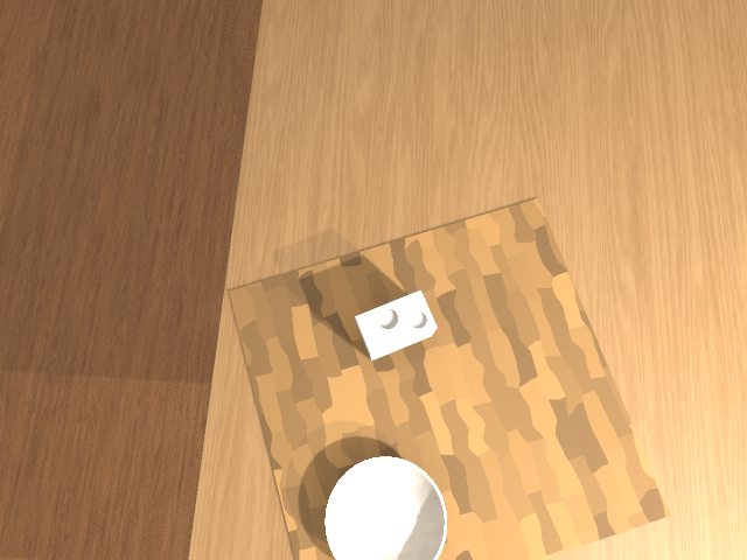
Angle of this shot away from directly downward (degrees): 14
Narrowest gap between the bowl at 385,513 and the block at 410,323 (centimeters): 11
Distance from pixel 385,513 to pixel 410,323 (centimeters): 22
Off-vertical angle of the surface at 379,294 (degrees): 90
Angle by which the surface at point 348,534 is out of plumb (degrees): 50
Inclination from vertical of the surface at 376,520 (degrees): 90
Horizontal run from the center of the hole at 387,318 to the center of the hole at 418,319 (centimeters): 3
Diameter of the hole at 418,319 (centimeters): 2
